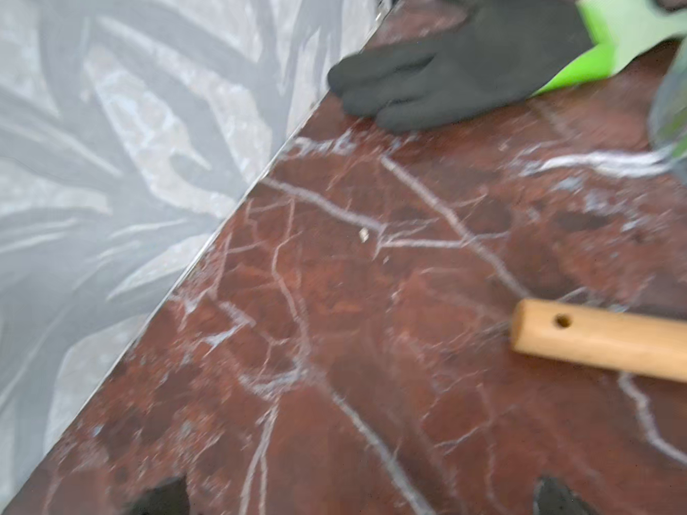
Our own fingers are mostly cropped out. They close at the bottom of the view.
Which side of the fingers is the light wooden handle on, and how far over?
1. 4in to the left
2. 4in to the right
2.
how far forward along the tool axis is the light wooden handle relative to the finger tips
1. 2in
2. 3in
1.
